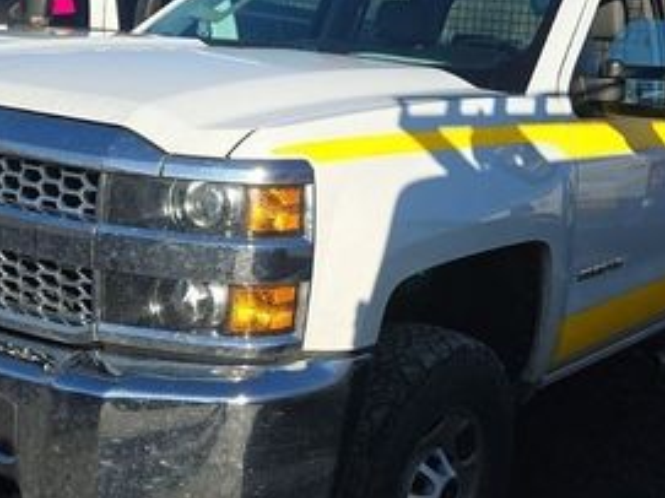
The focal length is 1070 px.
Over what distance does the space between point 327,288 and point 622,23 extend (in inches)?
82.6

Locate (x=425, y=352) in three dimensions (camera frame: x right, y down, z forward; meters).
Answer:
(0.23, 0.25, 2.62)

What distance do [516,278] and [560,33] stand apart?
803mm

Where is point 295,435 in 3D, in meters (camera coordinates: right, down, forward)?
(-0.08, 0.39, 2.23)

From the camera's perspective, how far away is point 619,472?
413cm

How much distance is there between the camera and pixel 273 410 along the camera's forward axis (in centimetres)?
218

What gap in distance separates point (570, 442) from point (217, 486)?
2.55 metres

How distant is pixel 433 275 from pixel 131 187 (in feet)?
3.39

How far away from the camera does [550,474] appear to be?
13.3 ft

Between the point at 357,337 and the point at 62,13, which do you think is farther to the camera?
the point at 62,13

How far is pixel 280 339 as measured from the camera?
2235mm

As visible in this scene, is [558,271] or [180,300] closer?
[180,300]

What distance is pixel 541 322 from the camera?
316 cm

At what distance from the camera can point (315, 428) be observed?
7.43 ft

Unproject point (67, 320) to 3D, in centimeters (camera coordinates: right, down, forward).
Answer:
(-57, 15, 231)

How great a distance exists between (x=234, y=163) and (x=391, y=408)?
0.72 metres

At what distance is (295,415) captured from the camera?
7.26 feet

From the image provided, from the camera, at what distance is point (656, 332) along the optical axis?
4.20 m

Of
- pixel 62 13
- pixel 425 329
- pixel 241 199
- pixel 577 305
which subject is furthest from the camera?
pixel 62 13

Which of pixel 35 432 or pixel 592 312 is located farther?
pixel 592 312

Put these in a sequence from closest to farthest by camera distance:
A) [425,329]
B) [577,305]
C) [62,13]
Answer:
[425,329] → [577,305] → [62,13]

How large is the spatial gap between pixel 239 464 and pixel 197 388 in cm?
18

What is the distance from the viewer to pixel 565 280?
10.4 ft
